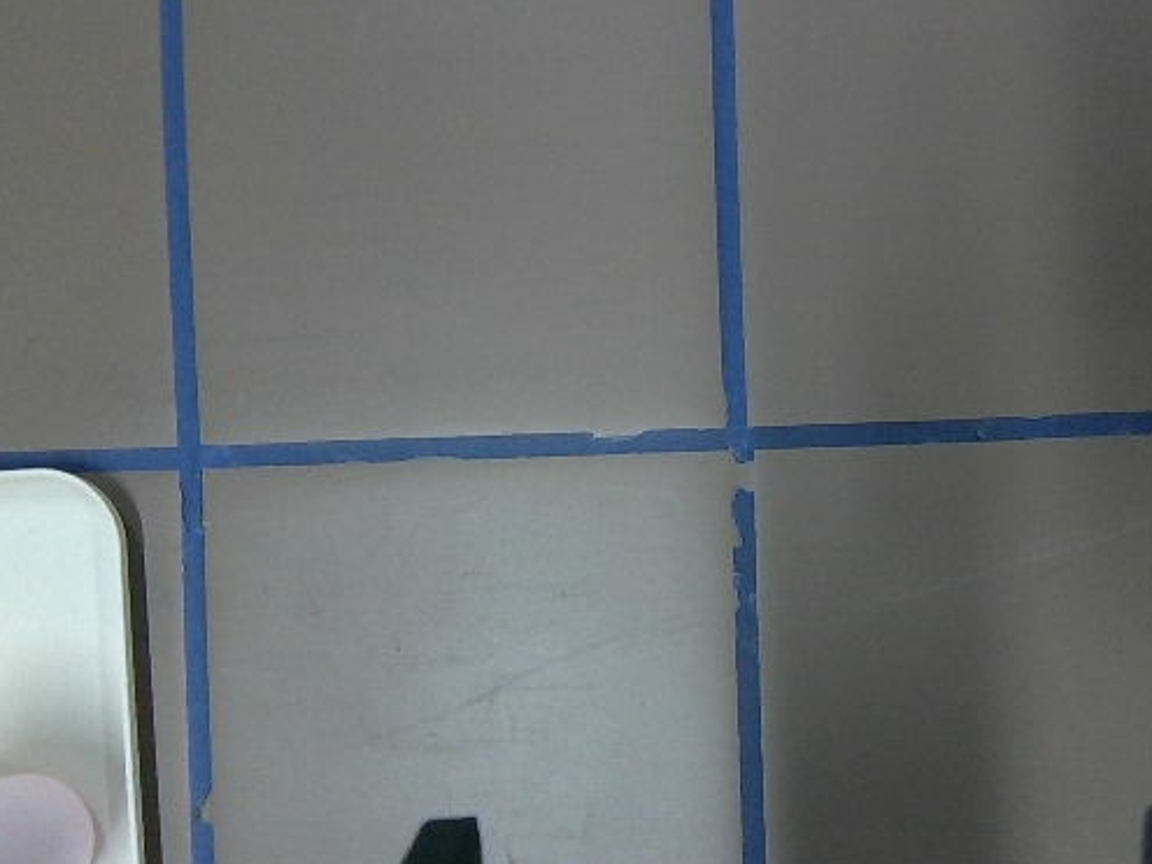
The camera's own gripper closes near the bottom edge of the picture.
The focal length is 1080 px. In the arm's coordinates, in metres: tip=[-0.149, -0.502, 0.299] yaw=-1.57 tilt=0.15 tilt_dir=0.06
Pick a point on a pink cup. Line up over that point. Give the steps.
Pink cup: at (31, 823)
Going straight down, the gripper lands at: (766, 605)
Gap right in the image: about -0.299 m
Gap up in the image: about -0.080 m
Image right, in the arm's axes = (cos(yaw), sin(yaw)) = (cos(-1.57), sin(-1.57)) = (0.001, -1.000)
Image up, in the arm's axes = (-sin(yaw), cos(yaw)) = (1.000, 0.001)
Move = gap right * image right + gap up * image up = -0.299 * (0.001, -1.000) + (-0.080) * (1.000, 0.001) = (-0.080, 0.299) m
Target = tip + move = (-0.149, -0.502) + (-0.080, 0.299) = (-0.229, -0.203) m
Distance to move = sqrt((-0.080)^2 + 0.299^2) = 0.310 m
Lined up to begin with (within 0.02 m)? 0.310 >= 0.02, so no
